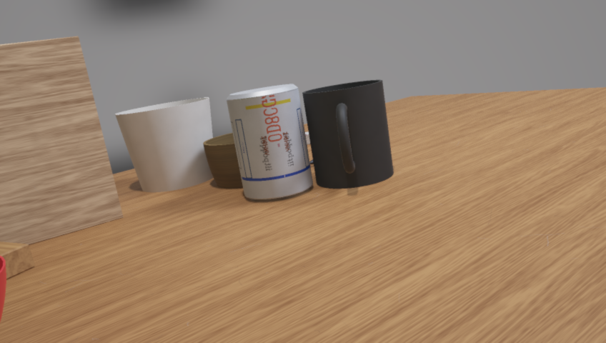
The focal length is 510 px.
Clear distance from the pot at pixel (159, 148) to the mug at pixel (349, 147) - 154 millimetres
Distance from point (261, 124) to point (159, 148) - 184 millimetres
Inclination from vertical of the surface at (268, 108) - 0°
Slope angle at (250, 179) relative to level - 90°
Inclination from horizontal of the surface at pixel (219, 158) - 87°
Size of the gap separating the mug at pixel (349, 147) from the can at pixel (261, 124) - 4 millimetres
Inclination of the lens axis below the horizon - 13°
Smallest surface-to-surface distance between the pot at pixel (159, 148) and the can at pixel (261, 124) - 100 millimetres
